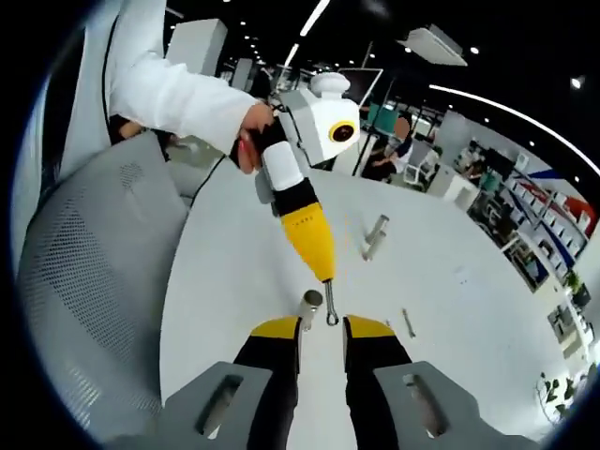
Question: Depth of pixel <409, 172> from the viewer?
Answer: ~224.3 cm

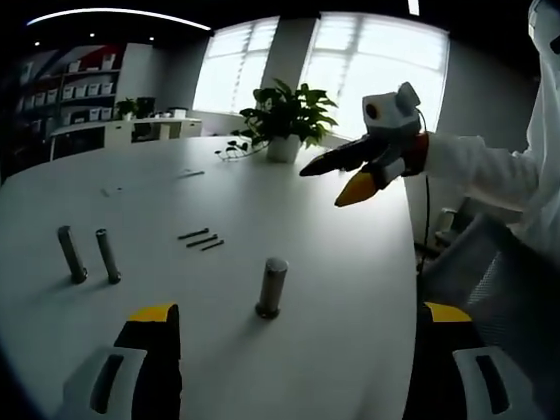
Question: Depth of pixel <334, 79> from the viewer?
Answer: ~219.9 cm

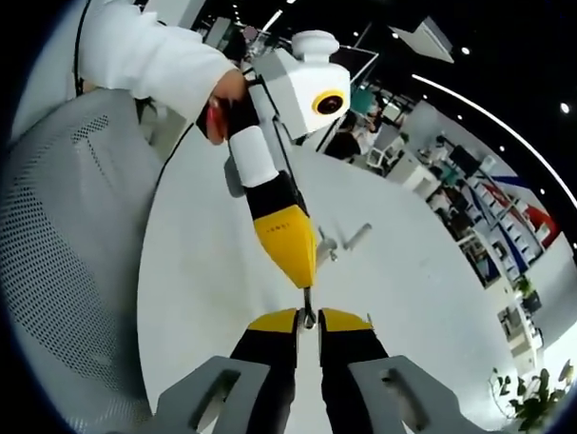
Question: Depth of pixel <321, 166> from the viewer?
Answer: ~57.2 cm

